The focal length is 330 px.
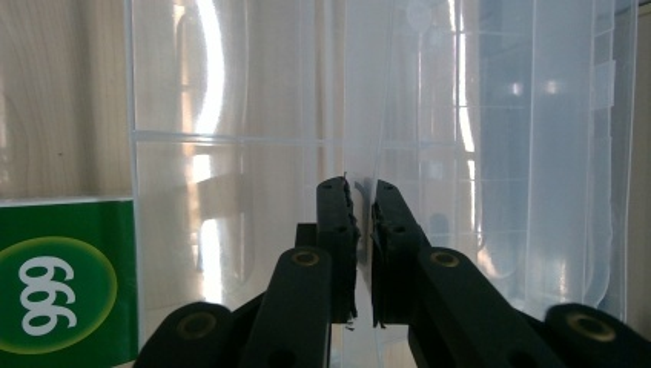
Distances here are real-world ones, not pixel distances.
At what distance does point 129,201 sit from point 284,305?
0.477ft

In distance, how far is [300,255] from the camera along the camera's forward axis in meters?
0.08

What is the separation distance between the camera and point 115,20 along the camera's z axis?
0.749 feet

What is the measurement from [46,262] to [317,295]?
0.15m

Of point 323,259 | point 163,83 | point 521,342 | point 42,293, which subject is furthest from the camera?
point 163,83

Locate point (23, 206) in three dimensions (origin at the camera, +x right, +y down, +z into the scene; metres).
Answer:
(-0.135, 0.010, 0.148)

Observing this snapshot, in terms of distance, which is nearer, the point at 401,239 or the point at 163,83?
the point at 401,239

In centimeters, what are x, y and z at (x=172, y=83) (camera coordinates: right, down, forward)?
(-11.3, -7.5, 24.8)

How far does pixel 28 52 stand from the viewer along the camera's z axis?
0.21m

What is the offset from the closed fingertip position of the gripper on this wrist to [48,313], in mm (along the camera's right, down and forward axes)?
(-136, 53, 40)

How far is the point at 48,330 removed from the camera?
153mm

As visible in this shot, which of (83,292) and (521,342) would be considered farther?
(83,292)

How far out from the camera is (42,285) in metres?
0.15

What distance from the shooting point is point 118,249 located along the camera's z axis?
0.17 meters

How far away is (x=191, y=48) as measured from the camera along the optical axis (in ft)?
0.83

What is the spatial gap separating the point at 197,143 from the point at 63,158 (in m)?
0.08

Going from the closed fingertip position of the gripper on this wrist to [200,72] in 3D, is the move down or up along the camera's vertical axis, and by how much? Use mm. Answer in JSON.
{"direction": "up", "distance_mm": 92}

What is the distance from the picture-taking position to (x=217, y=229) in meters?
0.26

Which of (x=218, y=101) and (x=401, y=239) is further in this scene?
(x=218, y=101)

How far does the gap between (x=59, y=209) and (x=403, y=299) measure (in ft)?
0.52

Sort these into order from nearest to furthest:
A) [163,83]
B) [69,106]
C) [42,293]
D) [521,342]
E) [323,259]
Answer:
1. [521,342]
2. [323,259]
3. [42,293]
4. [69,106]
5. [163,83]

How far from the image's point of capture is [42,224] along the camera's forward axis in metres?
0.15

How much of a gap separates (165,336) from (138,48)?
0.24 m

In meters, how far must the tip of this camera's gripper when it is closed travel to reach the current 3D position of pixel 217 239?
0.18

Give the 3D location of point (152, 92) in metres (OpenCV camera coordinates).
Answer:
(-0.125, -0.066, 0.241)

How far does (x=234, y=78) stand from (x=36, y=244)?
172mm

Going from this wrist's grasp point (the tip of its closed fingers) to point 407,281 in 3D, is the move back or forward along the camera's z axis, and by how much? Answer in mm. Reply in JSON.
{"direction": "back", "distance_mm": 32}
